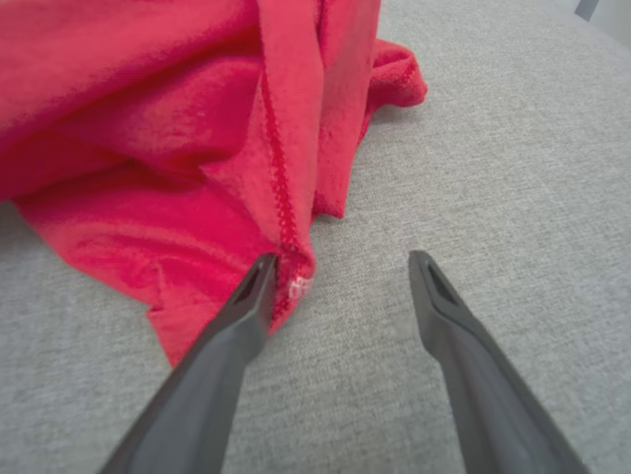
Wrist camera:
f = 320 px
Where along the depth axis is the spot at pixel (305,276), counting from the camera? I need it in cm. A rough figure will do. about 9 cm
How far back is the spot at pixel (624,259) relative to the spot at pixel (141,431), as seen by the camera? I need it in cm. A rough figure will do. about 6 cm
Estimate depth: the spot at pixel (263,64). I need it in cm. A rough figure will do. about 9 cm
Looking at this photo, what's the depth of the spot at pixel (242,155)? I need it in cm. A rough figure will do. about 10 cm
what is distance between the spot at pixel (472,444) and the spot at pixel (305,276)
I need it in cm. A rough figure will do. about 6 cm
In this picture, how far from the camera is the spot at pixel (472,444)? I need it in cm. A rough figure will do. about 6 cm
